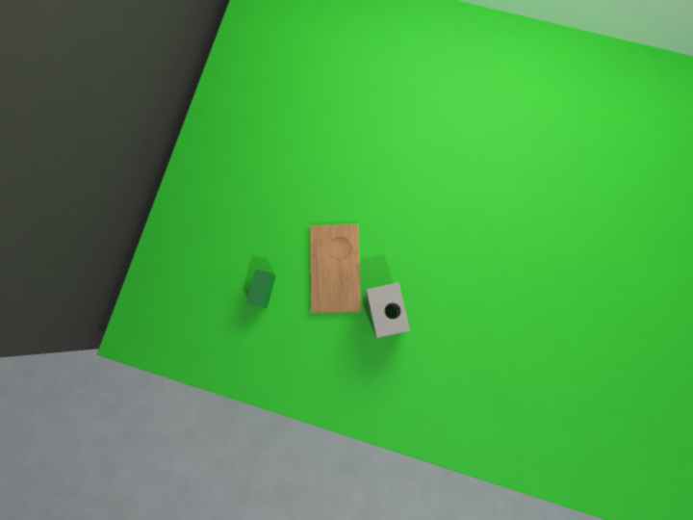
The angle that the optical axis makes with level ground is 81 deg.
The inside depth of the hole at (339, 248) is 0.4 centimetres.
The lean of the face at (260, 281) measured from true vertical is 90 deg.
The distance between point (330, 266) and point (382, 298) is 12.5 centimetres.
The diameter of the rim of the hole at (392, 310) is 2.6 centimetres.
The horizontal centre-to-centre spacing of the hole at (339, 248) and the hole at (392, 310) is 13.9 centimetres.
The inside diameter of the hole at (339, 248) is 4.1 centimetres.
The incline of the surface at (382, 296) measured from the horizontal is 0 deg.
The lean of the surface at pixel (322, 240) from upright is 89 deg.
